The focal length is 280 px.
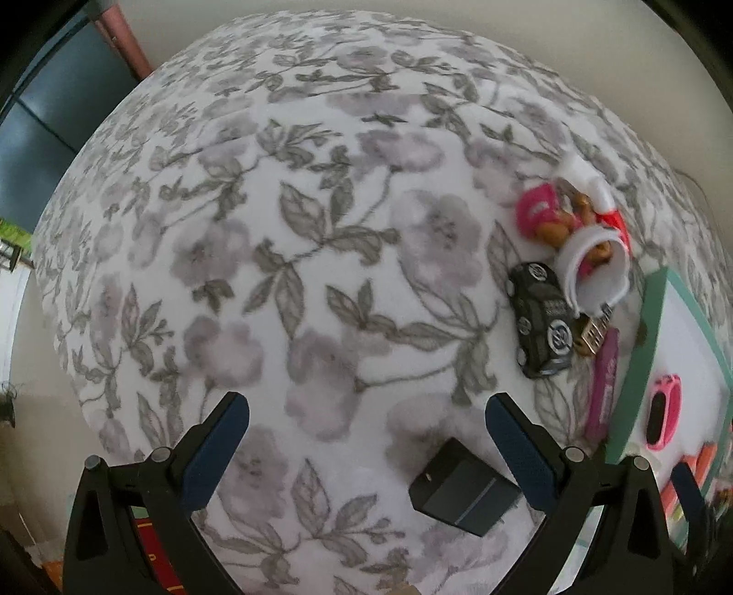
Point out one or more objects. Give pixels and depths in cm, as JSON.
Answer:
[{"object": "black charger", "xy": [463, 492], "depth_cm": 11.7}, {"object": "floral bedspread", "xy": [284, 256], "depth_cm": 17.7}]

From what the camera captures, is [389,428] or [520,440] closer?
[520,440]

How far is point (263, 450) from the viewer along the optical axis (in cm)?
15.3

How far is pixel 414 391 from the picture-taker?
157 mm

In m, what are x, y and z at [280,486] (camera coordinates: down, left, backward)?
(0.108, 0.053, -0.148)

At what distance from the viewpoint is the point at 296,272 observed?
174 mm

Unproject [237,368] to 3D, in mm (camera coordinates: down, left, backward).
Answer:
(34, 81, -164)

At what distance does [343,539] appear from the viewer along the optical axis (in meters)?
0.14

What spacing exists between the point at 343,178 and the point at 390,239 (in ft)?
0.20

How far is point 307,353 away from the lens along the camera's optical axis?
164 millimetres

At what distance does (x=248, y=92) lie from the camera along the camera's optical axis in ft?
0.73

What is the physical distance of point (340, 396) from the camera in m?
0.16

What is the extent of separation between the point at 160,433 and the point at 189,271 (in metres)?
0.13

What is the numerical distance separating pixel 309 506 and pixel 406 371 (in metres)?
0.11

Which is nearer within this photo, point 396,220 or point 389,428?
point 389,428

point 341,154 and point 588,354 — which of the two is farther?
point 341,154

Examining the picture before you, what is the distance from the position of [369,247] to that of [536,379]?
13.7 cm

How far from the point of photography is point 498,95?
0.20m
